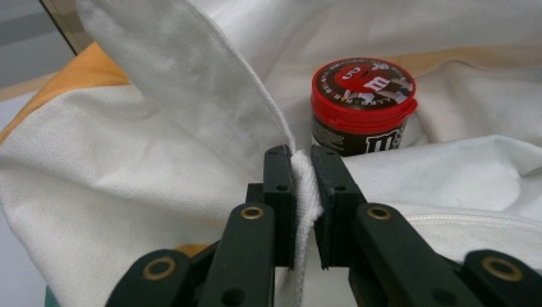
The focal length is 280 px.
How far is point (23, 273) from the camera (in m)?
0.189
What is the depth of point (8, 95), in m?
0.388
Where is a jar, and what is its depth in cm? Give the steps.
Location: (363, 106)
Endpoints: (312, 106), (417, 106)
Size in pixels = 417 - 312 = 105 px
Physical size ≈ 6.2 cm
Distance from the camera = focal length * physical size / size in pixels = 280 * 6.2 / 105 = 16.5 cm
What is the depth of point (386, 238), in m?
0.061
